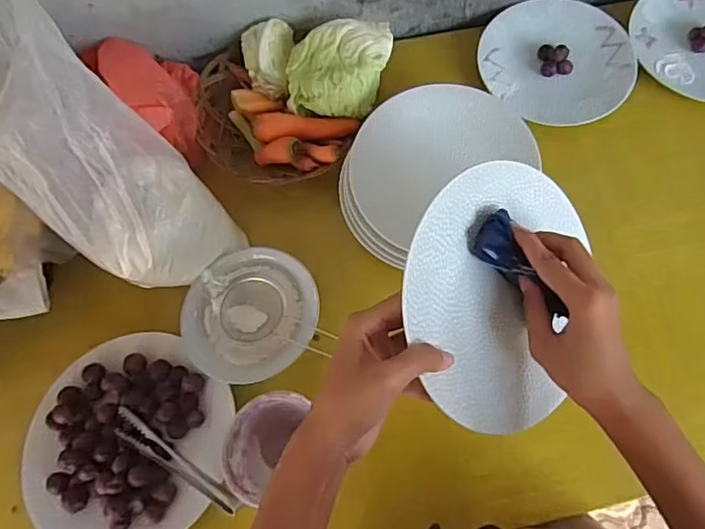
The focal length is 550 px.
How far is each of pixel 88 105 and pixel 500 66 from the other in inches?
18.77

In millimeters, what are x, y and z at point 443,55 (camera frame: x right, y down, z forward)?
(124, -284, 707)

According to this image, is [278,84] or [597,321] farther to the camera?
[278,84]

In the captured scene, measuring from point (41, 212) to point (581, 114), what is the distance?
0.57 meters

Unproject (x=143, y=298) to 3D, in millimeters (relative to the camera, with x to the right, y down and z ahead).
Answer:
(-228, 33, 665)

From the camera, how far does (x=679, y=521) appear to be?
33.7 cm

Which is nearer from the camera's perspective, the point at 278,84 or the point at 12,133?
the point at 12,133

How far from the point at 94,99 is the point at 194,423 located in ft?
1.06

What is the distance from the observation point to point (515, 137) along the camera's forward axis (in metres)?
0.58

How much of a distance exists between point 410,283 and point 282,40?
0.45 meters

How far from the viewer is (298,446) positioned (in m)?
0.36

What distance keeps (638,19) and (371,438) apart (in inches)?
25.61

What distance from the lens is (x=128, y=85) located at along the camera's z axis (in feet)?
2.03

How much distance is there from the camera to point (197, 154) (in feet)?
2.20

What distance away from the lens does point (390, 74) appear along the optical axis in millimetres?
693

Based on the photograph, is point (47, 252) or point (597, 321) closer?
point (597, 321)

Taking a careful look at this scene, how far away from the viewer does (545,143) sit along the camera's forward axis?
66.2 centimetres

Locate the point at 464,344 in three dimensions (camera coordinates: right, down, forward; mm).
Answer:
(84, 58, 405)

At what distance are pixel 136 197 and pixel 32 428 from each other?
26.5cm

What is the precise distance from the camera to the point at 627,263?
0.60 meters

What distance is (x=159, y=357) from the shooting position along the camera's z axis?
2.050 feet

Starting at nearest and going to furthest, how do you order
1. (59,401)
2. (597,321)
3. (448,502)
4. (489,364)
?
(597,321) → (489,364) → (448,502) → (59,401)

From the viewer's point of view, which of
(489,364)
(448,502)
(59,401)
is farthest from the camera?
(59,401)
